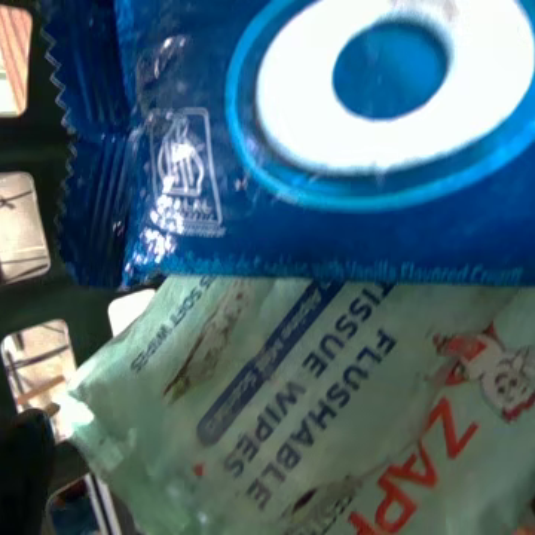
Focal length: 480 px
**Question:** From the jaws, how far left or right is the packet @ (330, 452)?
**Answer:** Right 0.008 meters

